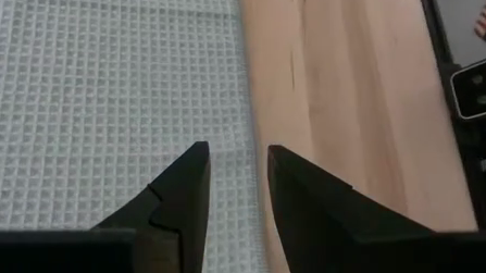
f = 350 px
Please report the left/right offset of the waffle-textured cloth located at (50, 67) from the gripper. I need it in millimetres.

116 millimetres left.

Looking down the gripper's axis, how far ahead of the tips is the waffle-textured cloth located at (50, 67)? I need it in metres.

Approximately 0.131 metres.

